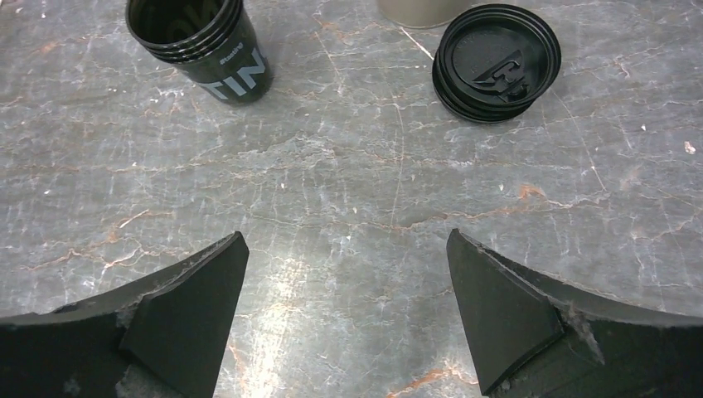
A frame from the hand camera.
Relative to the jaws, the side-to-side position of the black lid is 12 cm right.
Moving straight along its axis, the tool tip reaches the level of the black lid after 18 cm.
